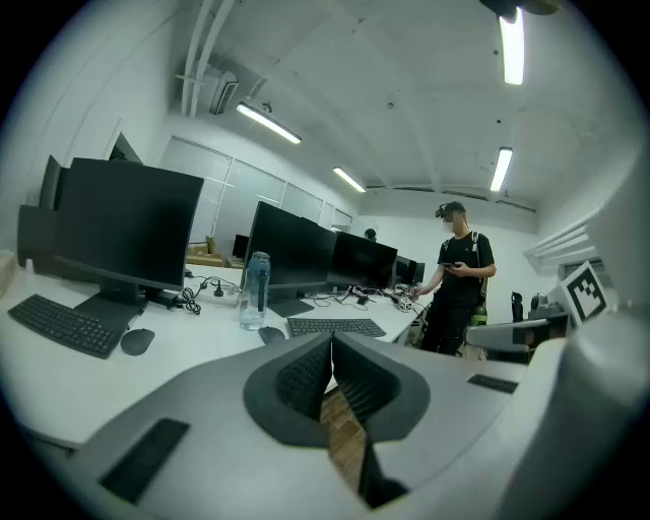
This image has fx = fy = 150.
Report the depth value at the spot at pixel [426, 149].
about 7.6 feet

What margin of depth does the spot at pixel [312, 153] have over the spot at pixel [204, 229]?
about 3.6 feet

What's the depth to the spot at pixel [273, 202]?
about 9.9 feet

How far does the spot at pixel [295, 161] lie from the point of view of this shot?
about 10.2 feet

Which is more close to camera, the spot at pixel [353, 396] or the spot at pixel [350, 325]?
the spot at pixel [353, 396]

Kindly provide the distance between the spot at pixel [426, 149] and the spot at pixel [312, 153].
about 8.4 feet

